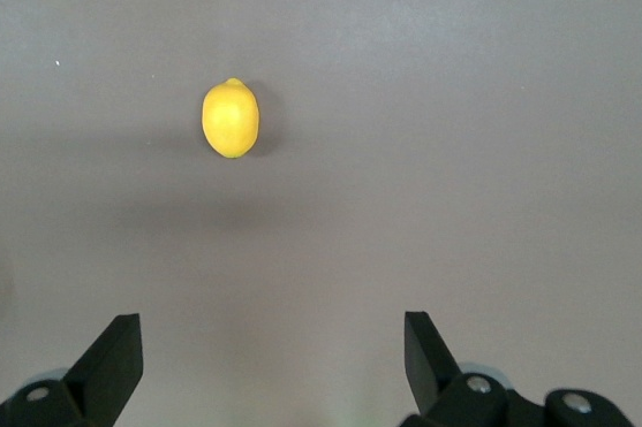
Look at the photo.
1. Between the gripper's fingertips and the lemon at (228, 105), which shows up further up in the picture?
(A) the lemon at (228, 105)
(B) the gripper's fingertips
(A)
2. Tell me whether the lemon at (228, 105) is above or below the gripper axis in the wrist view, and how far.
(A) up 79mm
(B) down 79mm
(A)
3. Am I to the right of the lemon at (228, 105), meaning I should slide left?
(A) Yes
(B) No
(A)
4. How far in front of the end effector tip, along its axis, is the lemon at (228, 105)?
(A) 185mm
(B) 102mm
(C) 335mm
(C)
